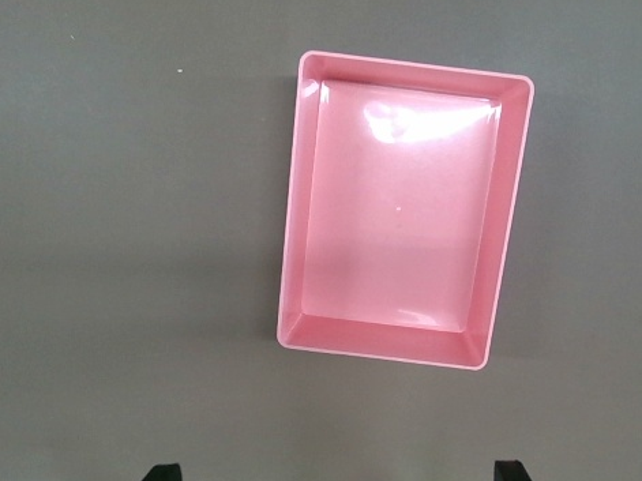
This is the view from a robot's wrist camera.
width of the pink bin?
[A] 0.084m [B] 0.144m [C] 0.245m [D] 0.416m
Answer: C
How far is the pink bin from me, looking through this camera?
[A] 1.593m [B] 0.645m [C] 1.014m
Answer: B
